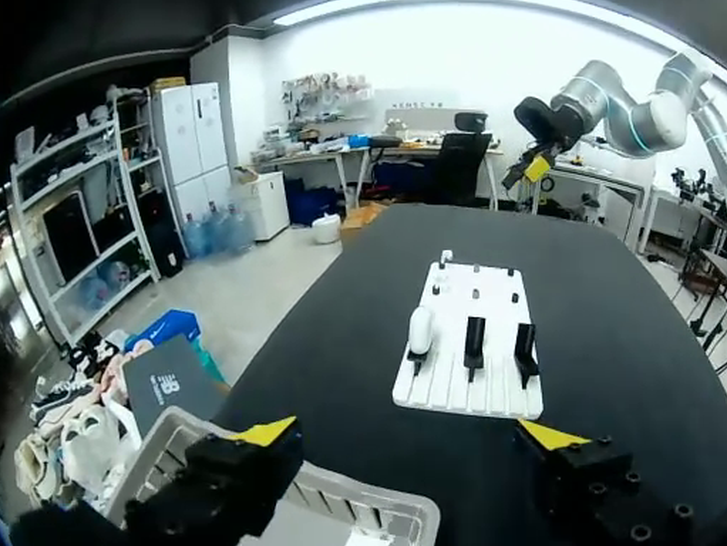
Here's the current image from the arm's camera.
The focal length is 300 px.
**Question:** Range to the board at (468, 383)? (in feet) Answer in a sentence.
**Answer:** The board at (468, 383) sits about 0.9 ft away.

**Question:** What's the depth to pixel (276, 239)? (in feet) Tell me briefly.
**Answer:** Somewhere near 9.6 ft.

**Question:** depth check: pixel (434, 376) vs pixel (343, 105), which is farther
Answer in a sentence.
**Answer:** Pixel (343, 105) is farther.

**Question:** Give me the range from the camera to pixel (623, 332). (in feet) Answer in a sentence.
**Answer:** It's roughly 1.0 ft from the lens.

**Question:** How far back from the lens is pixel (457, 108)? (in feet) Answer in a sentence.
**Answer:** I'd estimate 8.8 ft.

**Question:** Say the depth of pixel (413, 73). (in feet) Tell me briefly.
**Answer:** 8.8 ft or so.

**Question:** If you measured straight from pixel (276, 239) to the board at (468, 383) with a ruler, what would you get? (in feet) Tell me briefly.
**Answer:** Around 9.3 ft, point to point.

